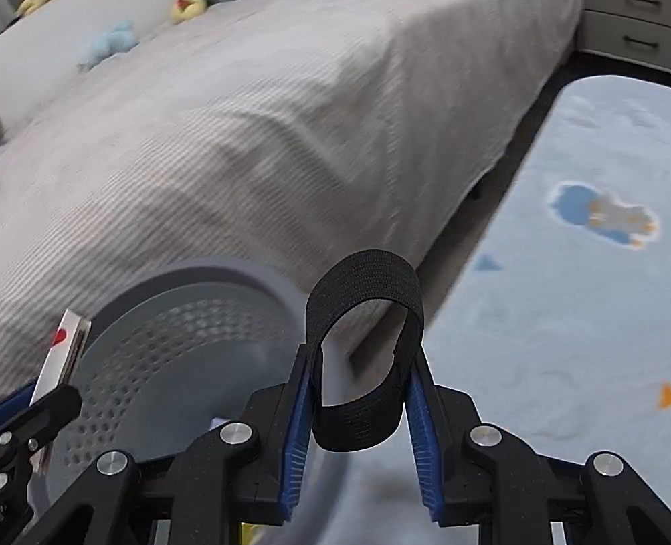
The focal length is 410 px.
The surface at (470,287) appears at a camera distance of 0.247 metres.
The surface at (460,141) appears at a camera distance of 0.691 metres.
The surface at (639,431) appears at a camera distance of 0.155 metres.
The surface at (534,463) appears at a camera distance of 0.064 metres.
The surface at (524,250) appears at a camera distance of 0.253 metres.
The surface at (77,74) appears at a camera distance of 1.313 metres.
